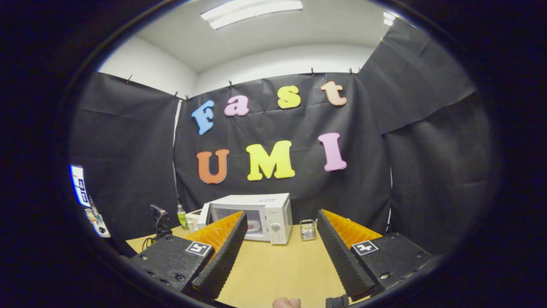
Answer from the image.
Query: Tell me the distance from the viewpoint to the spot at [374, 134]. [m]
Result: 0.862 metres
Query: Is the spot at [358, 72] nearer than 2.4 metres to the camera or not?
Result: Yes
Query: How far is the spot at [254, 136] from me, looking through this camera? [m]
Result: 1.078 metres
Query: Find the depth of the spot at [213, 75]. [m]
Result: 1.682 metres
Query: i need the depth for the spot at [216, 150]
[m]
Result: 1.099 metres
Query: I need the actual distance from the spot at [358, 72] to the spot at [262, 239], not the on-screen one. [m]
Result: 1.689 metres
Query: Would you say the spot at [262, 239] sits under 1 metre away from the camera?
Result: Yes
